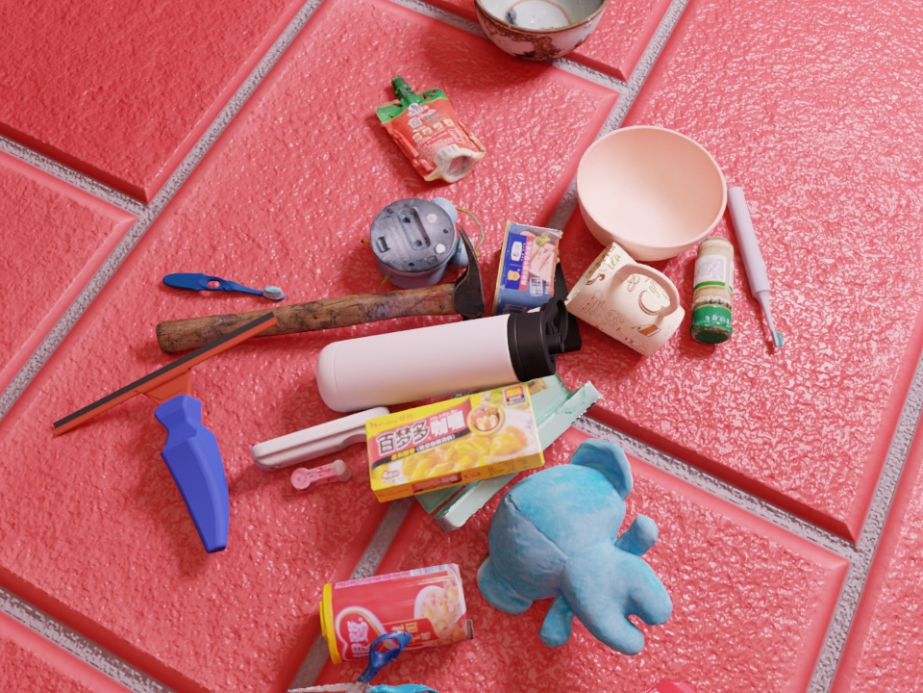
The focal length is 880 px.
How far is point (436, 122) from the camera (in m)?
0.97
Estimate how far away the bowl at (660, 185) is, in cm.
92.2
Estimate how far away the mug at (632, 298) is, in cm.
85.3
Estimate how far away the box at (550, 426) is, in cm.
82.2
